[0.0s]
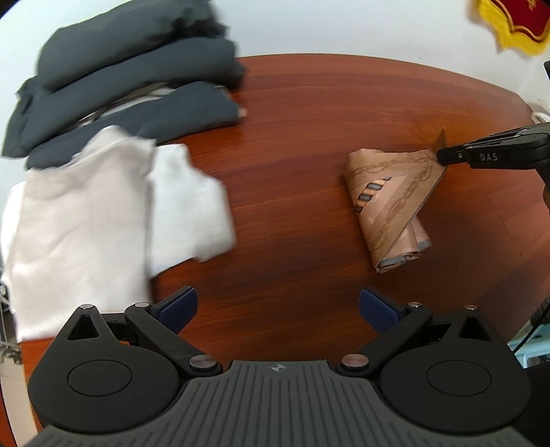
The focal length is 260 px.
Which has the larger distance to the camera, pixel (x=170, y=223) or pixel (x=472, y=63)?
Pixel (x=472, y=63).
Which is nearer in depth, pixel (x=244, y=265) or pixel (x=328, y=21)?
Pixel (x=244, y=265).
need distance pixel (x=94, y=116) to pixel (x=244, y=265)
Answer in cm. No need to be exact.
33 cm.
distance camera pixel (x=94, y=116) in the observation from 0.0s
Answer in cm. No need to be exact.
30 cm.
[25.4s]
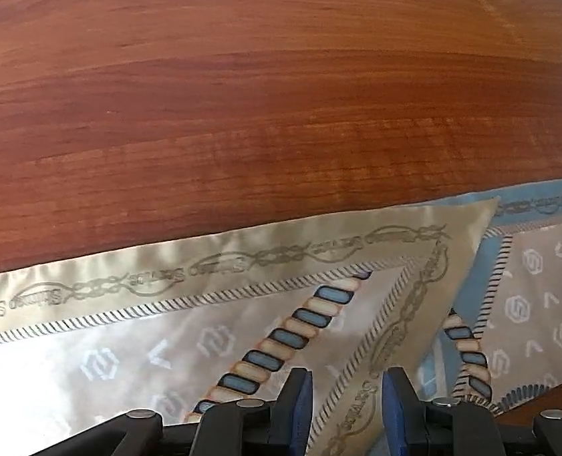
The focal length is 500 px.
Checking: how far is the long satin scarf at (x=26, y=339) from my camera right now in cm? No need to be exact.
21 cm.
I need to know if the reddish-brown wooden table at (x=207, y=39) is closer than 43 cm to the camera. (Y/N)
Y.
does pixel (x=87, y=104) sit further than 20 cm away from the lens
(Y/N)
Y.
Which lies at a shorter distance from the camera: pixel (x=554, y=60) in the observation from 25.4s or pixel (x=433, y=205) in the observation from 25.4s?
Pixel (x=433, y=205) in the observation from 25.4s.
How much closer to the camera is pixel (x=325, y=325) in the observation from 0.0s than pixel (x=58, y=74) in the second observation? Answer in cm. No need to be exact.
4 cm.
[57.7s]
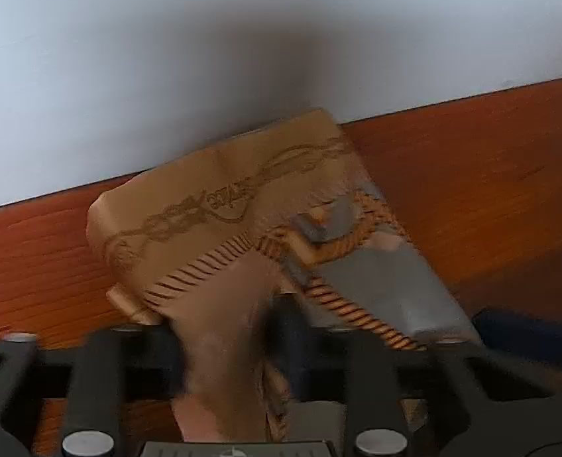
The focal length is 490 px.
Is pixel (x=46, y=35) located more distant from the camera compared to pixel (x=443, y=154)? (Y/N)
N.
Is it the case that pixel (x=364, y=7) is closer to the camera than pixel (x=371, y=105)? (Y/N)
Y.
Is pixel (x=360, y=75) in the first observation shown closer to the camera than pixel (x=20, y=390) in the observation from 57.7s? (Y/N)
N.
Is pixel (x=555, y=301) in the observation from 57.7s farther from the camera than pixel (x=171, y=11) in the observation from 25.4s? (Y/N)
N.
